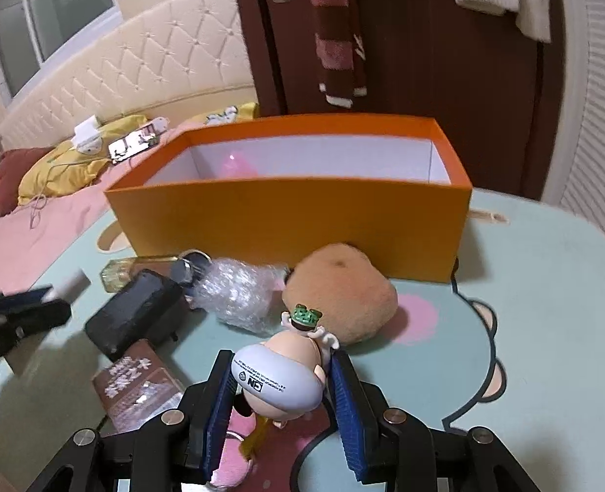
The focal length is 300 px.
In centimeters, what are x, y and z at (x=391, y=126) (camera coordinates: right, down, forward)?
(7.4, -10.0, 22.9)

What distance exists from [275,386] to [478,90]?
765mm

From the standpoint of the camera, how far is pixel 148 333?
0.138m

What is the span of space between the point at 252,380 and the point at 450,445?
66mm

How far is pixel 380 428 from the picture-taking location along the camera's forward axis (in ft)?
0.233

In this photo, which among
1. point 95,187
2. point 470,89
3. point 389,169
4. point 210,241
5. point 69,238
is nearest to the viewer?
point 210,241

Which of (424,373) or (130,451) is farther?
(424,373)

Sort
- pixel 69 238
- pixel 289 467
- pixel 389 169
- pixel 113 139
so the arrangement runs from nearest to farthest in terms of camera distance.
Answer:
pixel 289 467 < pixel 389 169 < pixel 69 238 < pixel 113 139

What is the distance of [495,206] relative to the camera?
9.15 inches

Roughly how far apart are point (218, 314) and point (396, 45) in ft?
2.299

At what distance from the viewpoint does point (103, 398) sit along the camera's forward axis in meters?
0.108

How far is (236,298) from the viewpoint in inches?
5.88

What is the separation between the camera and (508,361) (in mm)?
124

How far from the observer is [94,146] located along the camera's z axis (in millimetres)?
697

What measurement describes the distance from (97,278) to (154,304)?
0.118 metres

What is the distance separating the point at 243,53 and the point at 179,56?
0.206m

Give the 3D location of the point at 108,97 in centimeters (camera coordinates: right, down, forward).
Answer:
(-68.0, -56.7, 83.4)

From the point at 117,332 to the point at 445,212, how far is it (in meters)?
0.177

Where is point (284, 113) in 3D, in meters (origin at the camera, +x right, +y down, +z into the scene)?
(-0.043, -0.361, 0.767)

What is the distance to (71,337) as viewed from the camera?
166 mm

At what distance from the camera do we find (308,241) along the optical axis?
0.171 metres

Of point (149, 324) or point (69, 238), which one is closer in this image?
point (149, 324)

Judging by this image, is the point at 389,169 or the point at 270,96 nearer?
the point at 389,169
